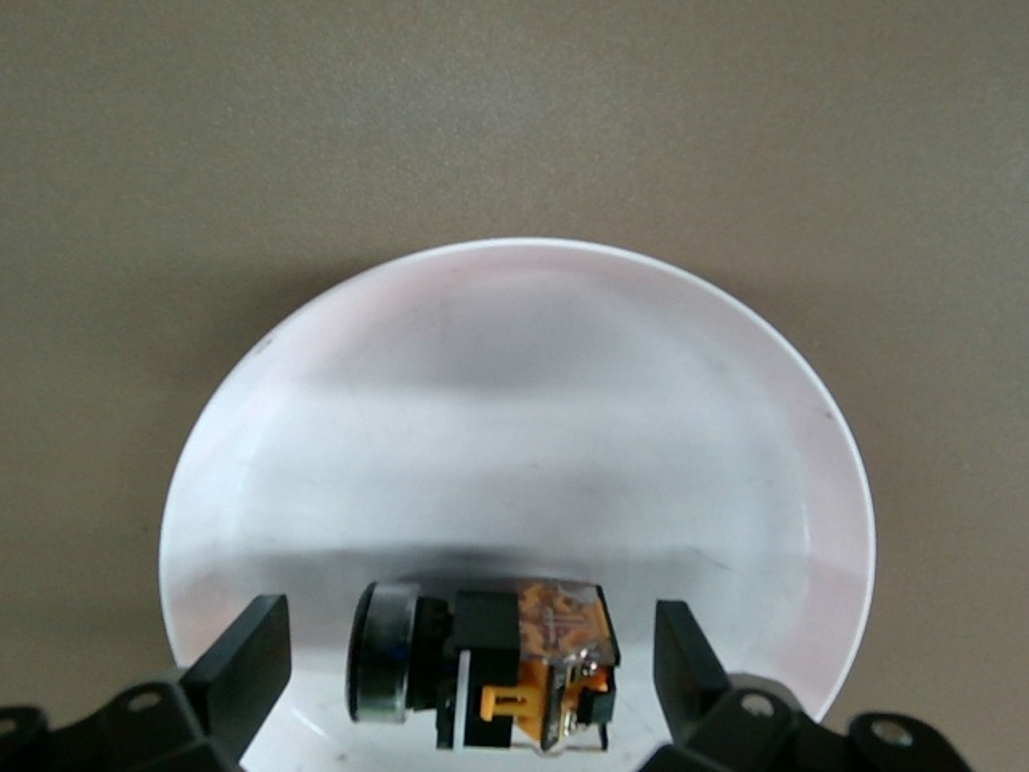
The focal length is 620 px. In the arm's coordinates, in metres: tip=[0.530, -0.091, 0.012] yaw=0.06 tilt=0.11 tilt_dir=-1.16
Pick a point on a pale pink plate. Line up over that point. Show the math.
Pale pink plate: pixel (515, 401)
Spot straight below the gripper: (477, 615)
Offset right in the picture ≈ 0.012 m
Offset up in the picture ≈ 0.054 m
Picture right, in the arm's axes = (cos(yaw), sin(yaw)) = (cos(0.06), sin(0.06)) = (0.998, 0.060)
Picture up, in the arm's axes = (-sin(yaw), cos(yaw)) = (-0.060, 0.998)
Move = offset right × picture right + offset up × picture up = 0.012 × (0.998, 0.060) + 0.054 × (-0.060, 0.998) = (0.009, 0.055) m
New position = tip + move = (0.530, -0.091) + (0.009, 0.055) = (0.539, -0.036) m
Distance to move = √(0.009² + 0.055²) = 0.056 m
Lined up before the move (within 0.02 m)? 0.056 ≥ 0.02, so no
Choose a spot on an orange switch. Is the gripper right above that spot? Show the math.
Orange switch: pixel (515, 660)
Spot straight below the gripper: (477, 615)
Offset right in the picture ≈ 0.010 m
Offset up in the picture ≈ -0.003 m
Picture right, in the arm's axes = (cos(yaw), sin(yaw)) = (cos(0.06), sin(0.06)) = (0.998, 0.060)
Picture up, in the arm's axes = (-sin(yaw), cos(yaw)) = (-0.060, 0.998)
Move = offset right × picture right + offset up × picture up = 0.010 × (0.998, 0.060) + (-0.003) × (-0.060, 0.998) = (0.010, -0.002) m
New position = tip + move = (0.530, -0.091) + (0.010, -0.002) = (0.540, -0.093) m
Distance to move = √(0.010² + (-0.002)²) = 0.010 m
Lined up (within 0.02 m)? 0.010 < 0.02, so yes
